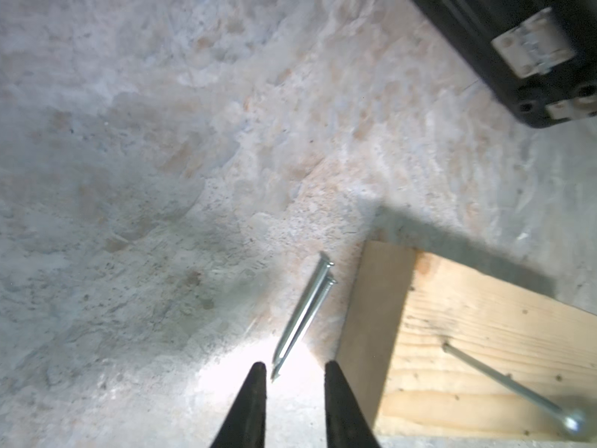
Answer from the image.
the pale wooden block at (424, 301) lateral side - right
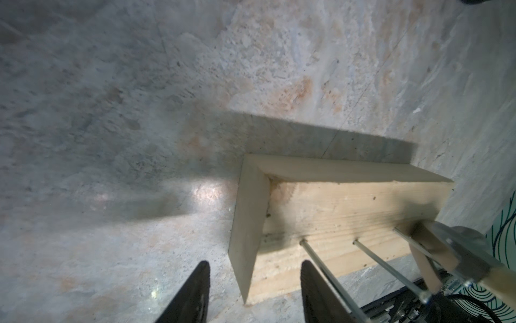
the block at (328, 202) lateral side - right
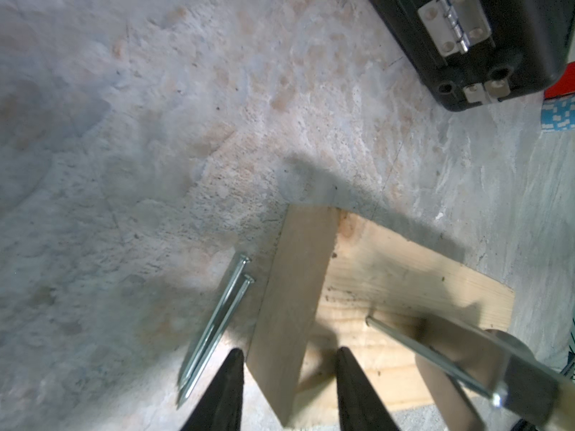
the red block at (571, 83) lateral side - right
